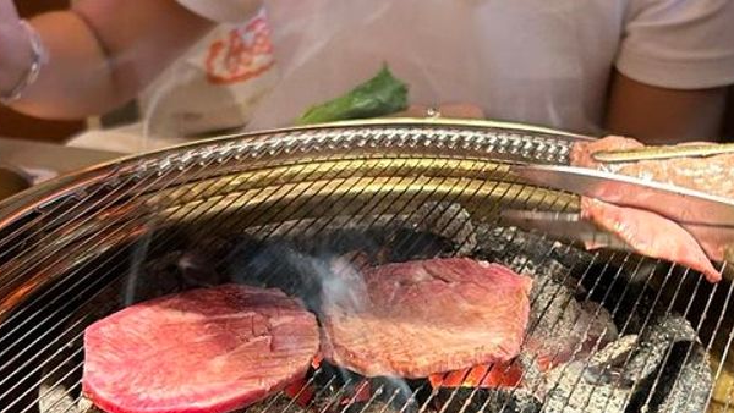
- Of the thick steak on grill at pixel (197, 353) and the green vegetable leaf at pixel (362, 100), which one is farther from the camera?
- The green vegetable leaf, I'd say.
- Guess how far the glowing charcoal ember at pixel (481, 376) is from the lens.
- About 69.9 centimeters.
